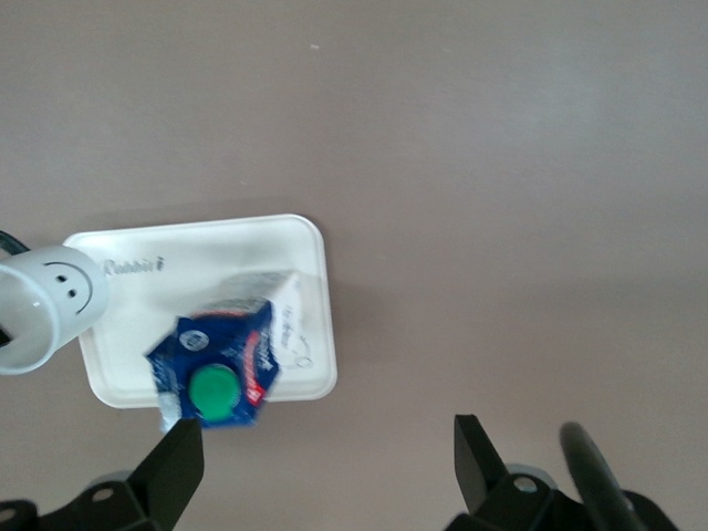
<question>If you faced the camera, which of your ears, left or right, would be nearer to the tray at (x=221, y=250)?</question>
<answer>Right</answer>
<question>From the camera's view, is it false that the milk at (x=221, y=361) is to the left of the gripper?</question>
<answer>No</answer>
